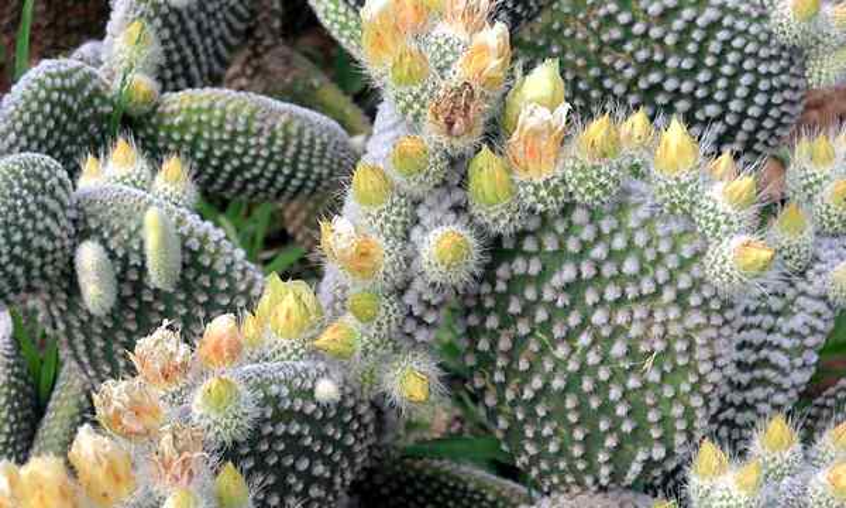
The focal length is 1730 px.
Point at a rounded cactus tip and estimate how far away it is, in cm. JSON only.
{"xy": [161, 250], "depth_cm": 69.2}
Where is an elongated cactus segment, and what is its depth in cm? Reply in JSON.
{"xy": [248, 143], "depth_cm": 81.8}
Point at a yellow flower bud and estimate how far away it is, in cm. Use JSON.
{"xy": [537, 141], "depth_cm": 65.1}
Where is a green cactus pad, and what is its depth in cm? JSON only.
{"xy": [598, 345], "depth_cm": 67.4}
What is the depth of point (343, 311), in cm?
69.4
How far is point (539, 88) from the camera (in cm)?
66.4
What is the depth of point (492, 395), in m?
0.70
